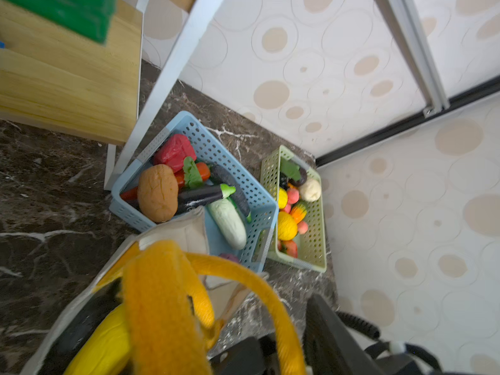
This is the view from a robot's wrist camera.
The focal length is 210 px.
> How far does the hand have to reach forward to get level with the green leaf @ (194, 181)?
A) 33.0 cm
B) 22.9 cm
A
> Could you tell me how far to the left or right the green leaf @ (194, 181) is from the fingers?
A) left 10.7 cm
B) right 10.7 cm
A
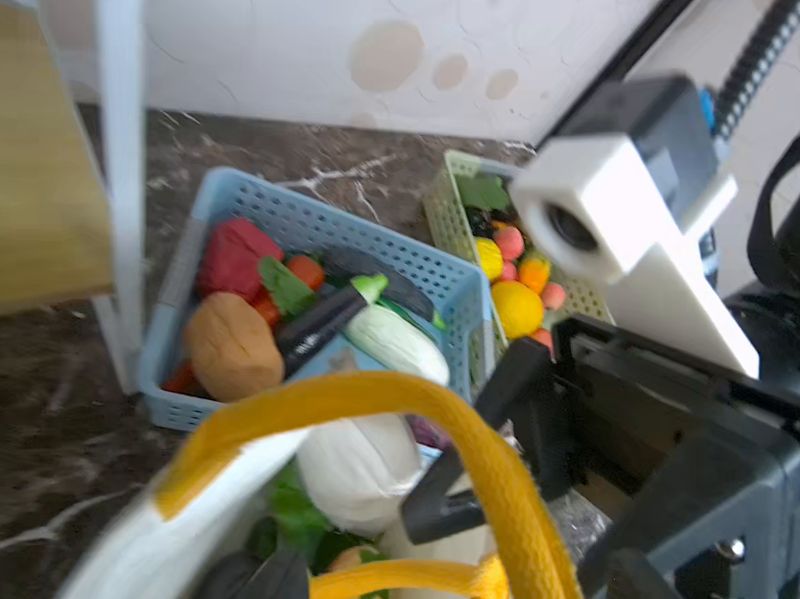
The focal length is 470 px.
> How far does the hand have to reach forward to get level with the green leaf @ (292, 297)?
A) 71.8 cm
B) 16.0 cm
C) 33.9 cm
D) 7.6 cm
C
> Could you tell me how far to the left or right the green leaf @ (292, 297) is from the fingers?
A) right 14.8 cm
B) left 14.8 cm
B
